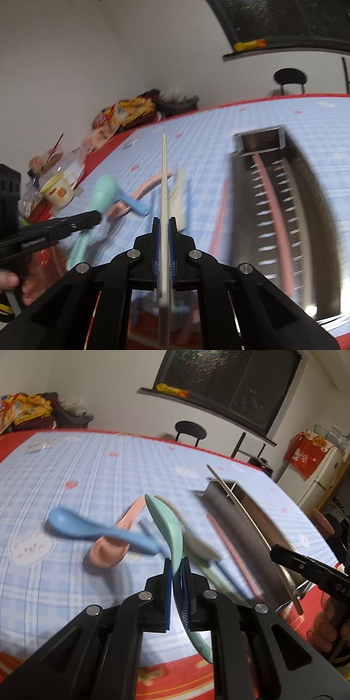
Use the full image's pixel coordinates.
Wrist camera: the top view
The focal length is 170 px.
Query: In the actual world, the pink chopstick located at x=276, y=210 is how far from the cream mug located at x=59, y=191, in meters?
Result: 0.505 m
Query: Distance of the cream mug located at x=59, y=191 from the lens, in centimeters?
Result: 39.1 cm
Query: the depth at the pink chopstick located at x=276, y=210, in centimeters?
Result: 16.8 cm
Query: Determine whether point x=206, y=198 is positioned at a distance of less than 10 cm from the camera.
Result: No
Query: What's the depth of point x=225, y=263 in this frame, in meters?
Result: 0.148 m
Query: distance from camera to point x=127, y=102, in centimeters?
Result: 110.0 cm
